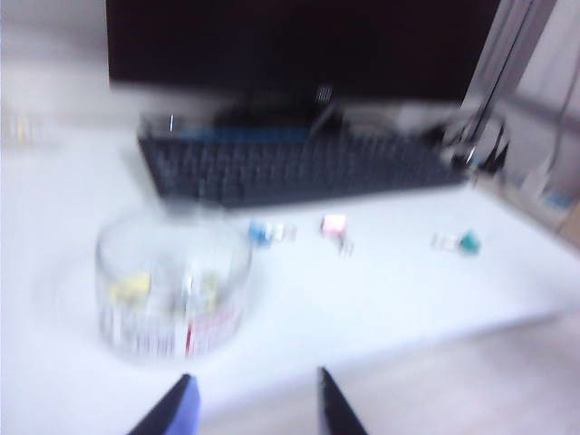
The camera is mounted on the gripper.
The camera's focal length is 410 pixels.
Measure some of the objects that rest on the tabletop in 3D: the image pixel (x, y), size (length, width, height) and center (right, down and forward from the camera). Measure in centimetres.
1. clear plastic container: [171, 275]; [9.5, 9.5, 6.5]; [-7.9, 4.6, 28.8] cm

